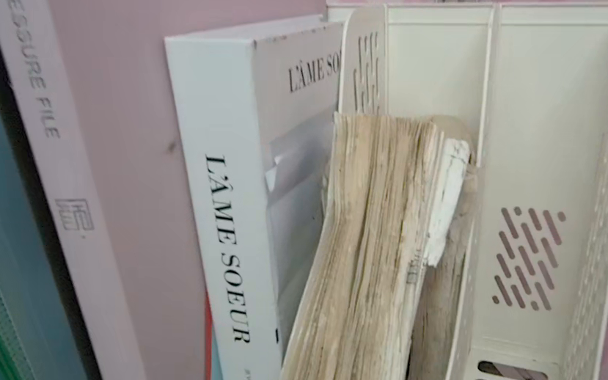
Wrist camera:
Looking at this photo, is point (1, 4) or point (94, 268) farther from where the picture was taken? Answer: point (94, 268)
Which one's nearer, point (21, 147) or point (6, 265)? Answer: point (21, 147)
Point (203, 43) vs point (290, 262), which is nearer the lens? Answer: point (203, 43)
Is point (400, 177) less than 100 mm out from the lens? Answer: no
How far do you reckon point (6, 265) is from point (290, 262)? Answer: roughly 138 mm
